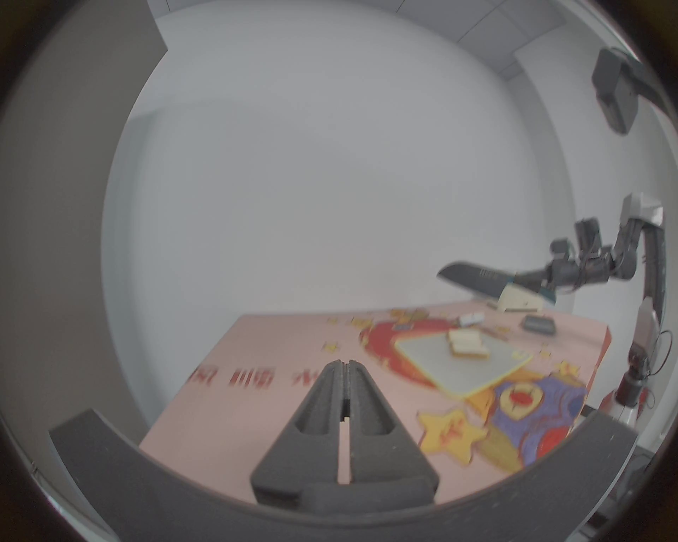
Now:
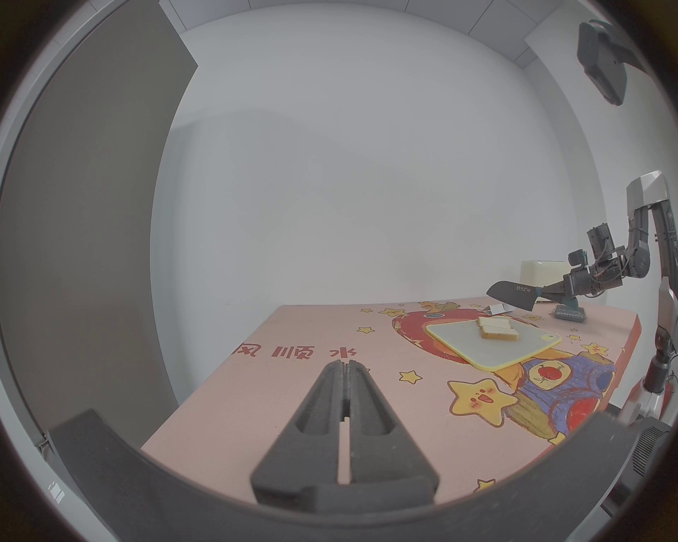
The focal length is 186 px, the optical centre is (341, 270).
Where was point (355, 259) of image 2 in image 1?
[323, 265]
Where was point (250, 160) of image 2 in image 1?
[214, 152]
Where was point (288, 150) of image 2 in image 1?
[256, 143]
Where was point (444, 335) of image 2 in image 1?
[413, 353]
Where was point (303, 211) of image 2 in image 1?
[268, 211]
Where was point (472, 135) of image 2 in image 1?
[451, 141]
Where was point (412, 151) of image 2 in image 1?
[388, 153]
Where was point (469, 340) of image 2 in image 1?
[439, 359]
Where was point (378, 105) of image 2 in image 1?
[357, 102]
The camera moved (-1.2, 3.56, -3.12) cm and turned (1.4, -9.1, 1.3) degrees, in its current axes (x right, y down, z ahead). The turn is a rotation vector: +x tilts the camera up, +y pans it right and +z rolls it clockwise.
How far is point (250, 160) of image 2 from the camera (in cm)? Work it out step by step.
Match in image 1: (214, 152)
Lens distortion: too large to triangulate
Depth ≈ 57.0 cm
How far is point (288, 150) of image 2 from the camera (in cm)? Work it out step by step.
Match in image 1: (256, 143)
Lens distortion: too large to triangulate
Depth ≈ 58.2 cm
